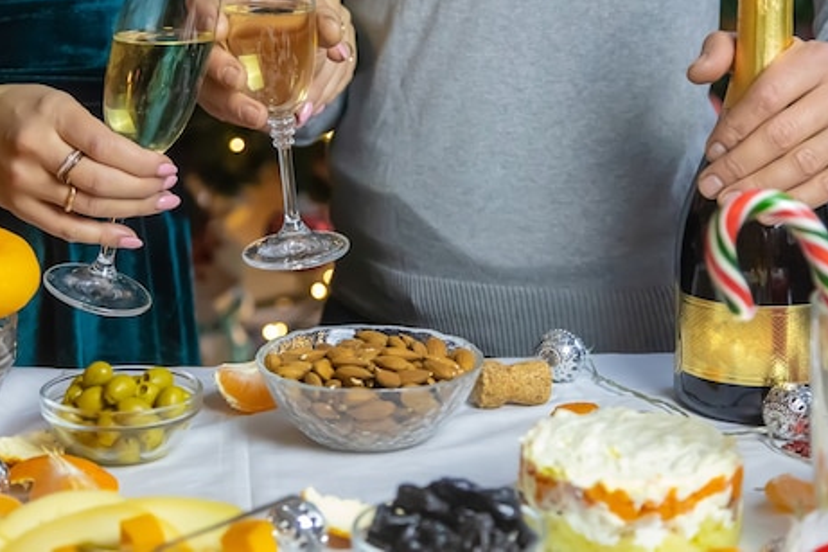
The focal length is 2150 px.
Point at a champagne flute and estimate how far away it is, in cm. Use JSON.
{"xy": [151, 89], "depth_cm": 134.2}
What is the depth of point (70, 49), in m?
1.774
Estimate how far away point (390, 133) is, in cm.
164.2
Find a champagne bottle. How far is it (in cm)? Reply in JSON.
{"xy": [764, 250], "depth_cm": 133.1}
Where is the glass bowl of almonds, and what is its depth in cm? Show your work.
Pixel: (369, 383)
Endpoints: (266, 383), (475, 382)
Span in the image = √((475 − 266)² + (383 − 382)²) = 209 px
True span ≈ 12.1 cm
Depth = focal length × true span / span in the image = 2150 × 12.1 / 209 = 124.5 cm
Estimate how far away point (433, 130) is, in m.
1.622
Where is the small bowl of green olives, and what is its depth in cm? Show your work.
Pixel: (121, 410)
Endpoints: (42, 414), (200, 407)
Span in the image = √((200 − 42)² + (414 − 407)²) = 158 px
True span ≈ 9.2 cm
Depth = focal length × true span / span in the image = 2150 × 9.2 / 158 = 125.2 cm
